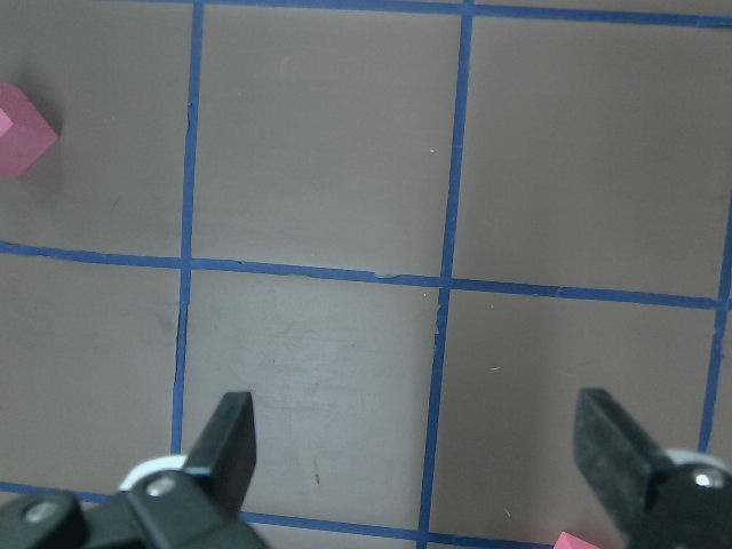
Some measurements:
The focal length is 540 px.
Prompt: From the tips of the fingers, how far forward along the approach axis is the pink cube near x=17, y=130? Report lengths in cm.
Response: 30.3 cm

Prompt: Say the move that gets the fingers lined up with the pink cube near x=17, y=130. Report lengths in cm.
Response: 31.6 cm left, 9.5 cm up

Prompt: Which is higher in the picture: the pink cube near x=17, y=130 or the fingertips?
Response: the pink cube near x=17, y=130

